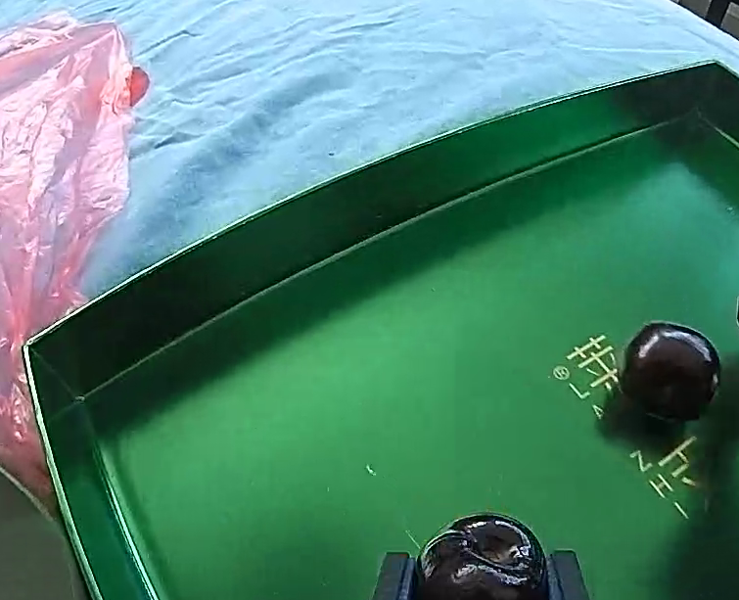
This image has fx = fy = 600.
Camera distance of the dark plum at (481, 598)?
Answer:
3.7 inches
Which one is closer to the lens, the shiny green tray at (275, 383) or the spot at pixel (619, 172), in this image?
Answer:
the shiny green tray at (275, 383)
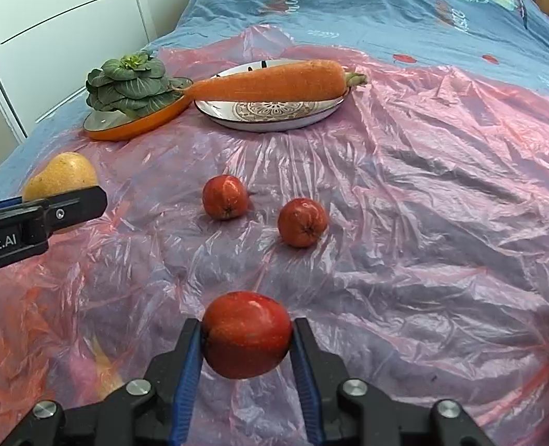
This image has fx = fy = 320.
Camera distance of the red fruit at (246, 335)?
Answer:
4.0 inches
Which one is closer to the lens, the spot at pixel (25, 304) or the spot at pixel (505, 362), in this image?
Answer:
the spot at pixel (505, 362)
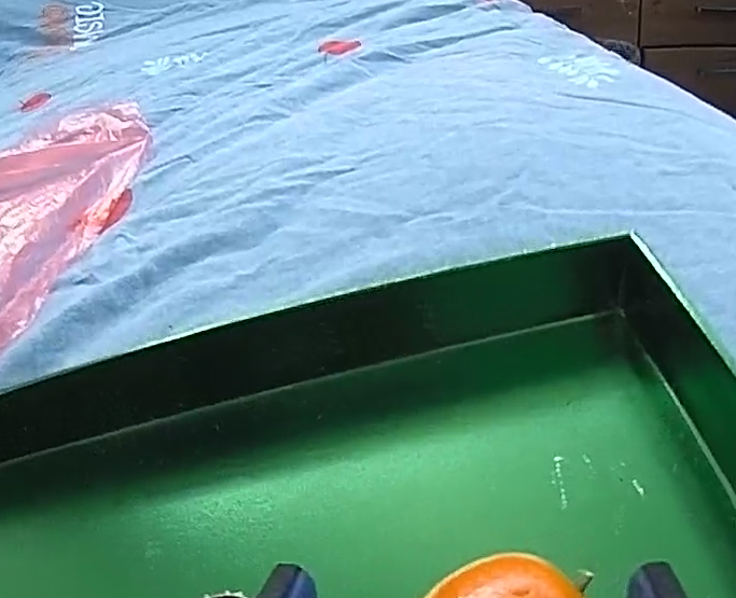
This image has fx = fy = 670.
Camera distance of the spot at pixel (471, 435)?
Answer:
7.5 inches
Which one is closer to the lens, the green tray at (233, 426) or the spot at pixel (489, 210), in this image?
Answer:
the green tray at (233, 426)
